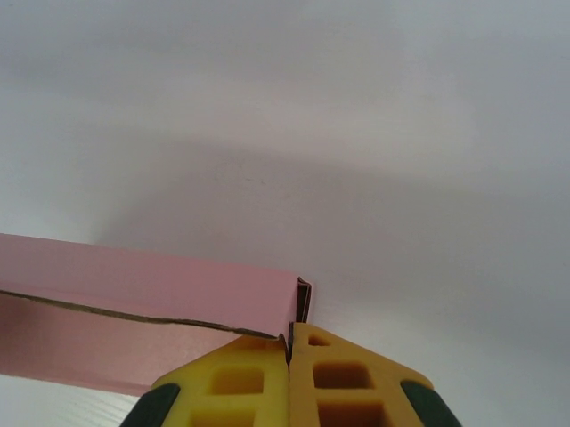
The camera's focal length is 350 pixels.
Q1. Taking the spot at (556,307) as the closer one, how much farther is the spot at (83,114)? Answer in a sentence.
A1. The spot at (83,114) sits deeper in the scene than the spot at (556,307), by 0.067 m.

Q2. Depth of the spot at (433,334) from the viewer? Answer in a sentence.
A2. Looking through the camera, the spot at (433,334) is about 0.188 m away.

Q3. From where this photo was taken, how far away is the spot at (292,398)? Answer in a sentence.
A3. Seen from the camera, the spot at (292,398) lies at a depth of 0.060 m.

Q4. If I'm looking through this camera, how far away is the spot at (224,19)? Answer in a sentence.
A4. The spot at (224,19) is at a depth of 0.257 m.

Q5. Give me the range from the camera to the spot at (1,203). Answer in a sentence.
A5. The distance between the camera and the spot at (1,203) comes out to 0.241 m.

Q6. Estimate the distance from the camera to the spot at (183,14). Answer in a sentence.
A6. From the lens, the spot at (183,14) is about 0.262 m away.

